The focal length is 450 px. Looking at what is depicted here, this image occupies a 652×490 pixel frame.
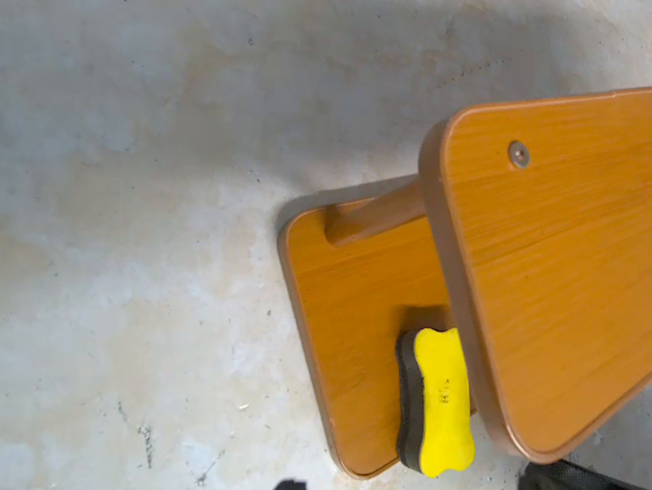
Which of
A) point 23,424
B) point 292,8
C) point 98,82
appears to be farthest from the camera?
point 292,8

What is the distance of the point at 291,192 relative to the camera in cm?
25.8

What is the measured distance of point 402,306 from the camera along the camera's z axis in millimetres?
265

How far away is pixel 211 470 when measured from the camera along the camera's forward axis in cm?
22.5

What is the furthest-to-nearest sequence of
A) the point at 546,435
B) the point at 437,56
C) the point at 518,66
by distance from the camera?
the point at 518,66 → the point at 437,56 → the point at 546,435

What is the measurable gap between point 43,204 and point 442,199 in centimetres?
17.7

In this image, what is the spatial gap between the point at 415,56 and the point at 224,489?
26.5 centimetres

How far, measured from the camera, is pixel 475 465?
277 mm

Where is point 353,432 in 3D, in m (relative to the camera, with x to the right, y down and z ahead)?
(0.016, 0.093, 0.242)

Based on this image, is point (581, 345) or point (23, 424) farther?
point (23, 424)

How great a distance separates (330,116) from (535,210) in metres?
0.170

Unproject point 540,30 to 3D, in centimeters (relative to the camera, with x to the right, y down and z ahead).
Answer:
(18.7, -17.6, 36.5)

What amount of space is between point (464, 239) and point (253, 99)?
17.6 cm

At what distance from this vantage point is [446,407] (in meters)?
0.240

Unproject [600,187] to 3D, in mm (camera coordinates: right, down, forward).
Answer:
(95, -19, 141)

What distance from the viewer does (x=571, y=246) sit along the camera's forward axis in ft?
0.431

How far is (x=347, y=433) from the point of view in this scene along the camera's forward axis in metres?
0.241

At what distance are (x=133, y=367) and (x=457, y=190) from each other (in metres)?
0.168

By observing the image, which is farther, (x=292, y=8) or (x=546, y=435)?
(x=292, y=8)

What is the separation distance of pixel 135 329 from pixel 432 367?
0.144 m

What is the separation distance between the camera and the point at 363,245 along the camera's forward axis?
0.261 m

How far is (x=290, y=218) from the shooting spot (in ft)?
0.841

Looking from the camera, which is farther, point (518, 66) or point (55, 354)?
point (518, 66)
